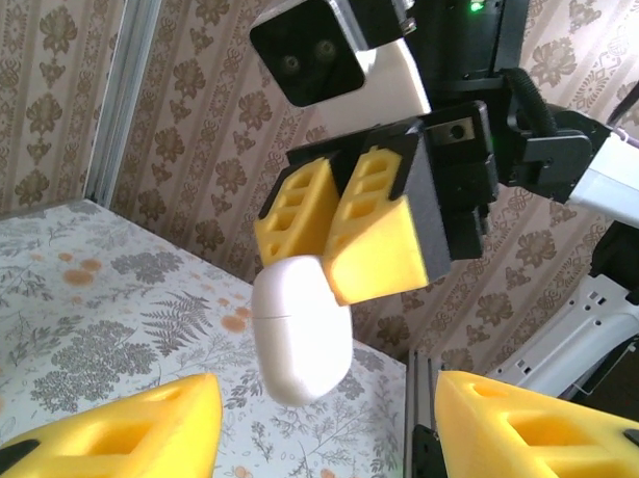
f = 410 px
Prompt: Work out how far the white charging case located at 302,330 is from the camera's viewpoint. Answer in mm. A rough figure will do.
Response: approximately 113 mm

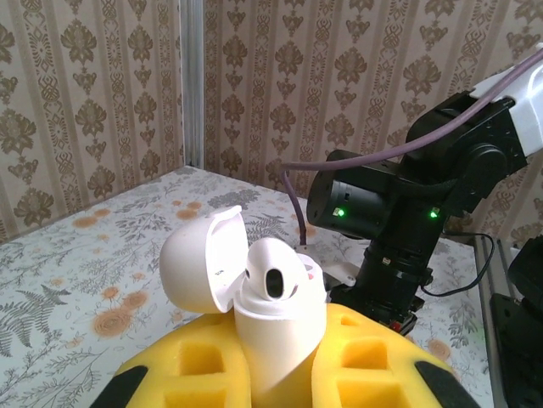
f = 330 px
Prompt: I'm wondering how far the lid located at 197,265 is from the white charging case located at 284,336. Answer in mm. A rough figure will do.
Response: approximately 22 mm

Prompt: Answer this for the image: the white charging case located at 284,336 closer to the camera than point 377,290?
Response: yep

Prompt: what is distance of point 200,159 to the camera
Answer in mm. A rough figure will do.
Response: approximately 941 mm

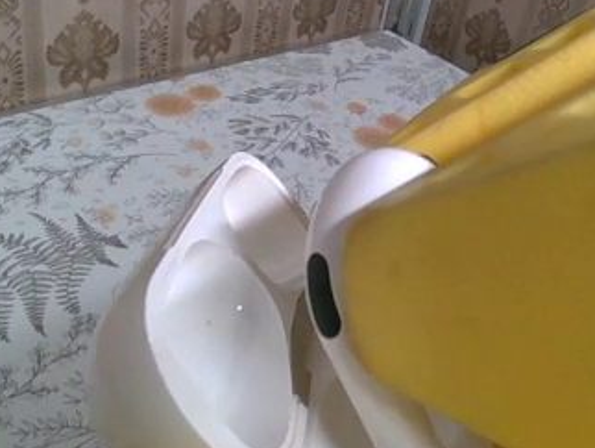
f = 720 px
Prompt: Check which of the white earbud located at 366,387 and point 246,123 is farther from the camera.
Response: point 246,123

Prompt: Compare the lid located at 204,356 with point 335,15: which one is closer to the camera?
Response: the lid located at 204,356

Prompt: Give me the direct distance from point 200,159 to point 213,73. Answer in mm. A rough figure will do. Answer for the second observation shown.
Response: approximately 236 mm

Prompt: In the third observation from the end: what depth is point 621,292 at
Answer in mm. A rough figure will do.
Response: approximately 395 mm

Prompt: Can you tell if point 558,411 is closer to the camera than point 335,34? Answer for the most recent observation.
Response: yep

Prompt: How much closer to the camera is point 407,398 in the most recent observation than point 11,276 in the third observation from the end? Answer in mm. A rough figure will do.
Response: 475 mm

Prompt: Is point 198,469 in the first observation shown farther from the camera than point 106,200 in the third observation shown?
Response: nope

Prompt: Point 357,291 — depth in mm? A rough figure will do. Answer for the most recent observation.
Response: approximately 63 mm

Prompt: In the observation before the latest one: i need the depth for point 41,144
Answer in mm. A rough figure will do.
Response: approximately 575 mm

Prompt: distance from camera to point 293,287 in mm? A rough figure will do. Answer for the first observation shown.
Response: approximately 114 mm

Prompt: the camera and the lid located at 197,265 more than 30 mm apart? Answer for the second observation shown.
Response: yep

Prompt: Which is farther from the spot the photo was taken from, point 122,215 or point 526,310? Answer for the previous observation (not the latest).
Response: point 122,215

